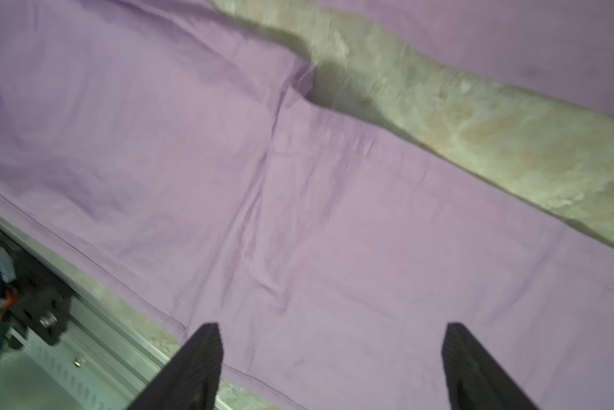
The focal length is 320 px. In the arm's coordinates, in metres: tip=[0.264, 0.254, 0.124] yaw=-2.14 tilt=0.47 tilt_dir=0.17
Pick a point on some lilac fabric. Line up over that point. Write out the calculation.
Lilac fabric: pixel (122, 121)
Going straight down, the gripper lands at: (397, 225)
Gap right in the picture ≈ -0.220 m
Gap up in the picture ≈ 0.056 m
Picture right, in the arm's axes = (cos(yaw), sin(yaw)) = (cos(-2.14), sin(-2.14)) = (-0.539, -0.842)
Picture up, in the arm's axes = (-sin(yaw), cos(yaw)) = (0.842, -0.539)
Move = gap right * picture right + gap up * picture up = -0.220 * (-0.539, -0.842) + 0.056 * (0.842, -0.539) = (0.166, 0.155) m
New position = tip + move = (0.264, 0.254) + (0.166, 0.155) = (0.430, 0.409) m
Distance to move = sqrt(0.166^2 + 0.155^2) = 0.227 m
Lined up to begin with (within 0.02 m)? 0.227 >= 0.02, so no
